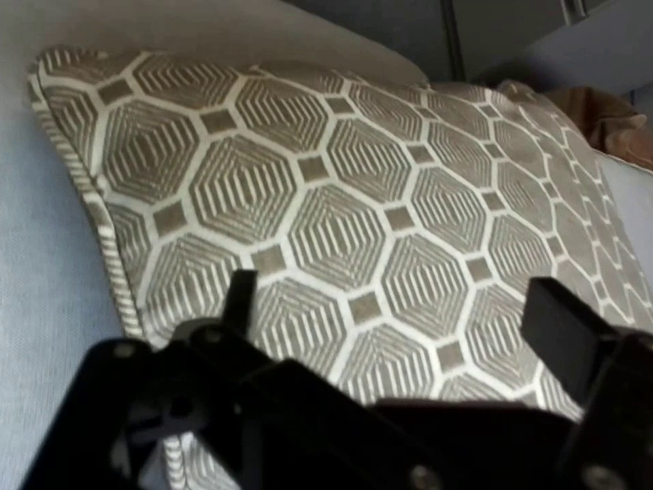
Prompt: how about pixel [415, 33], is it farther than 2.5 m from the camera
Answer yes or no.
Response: No

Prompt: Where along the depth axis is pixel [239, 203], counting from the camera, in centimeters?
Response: 20.7

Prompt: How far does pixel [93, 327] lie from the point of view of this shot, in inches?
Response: 10.1

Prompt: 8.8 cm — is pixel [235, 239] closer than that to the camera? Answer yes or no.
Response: No

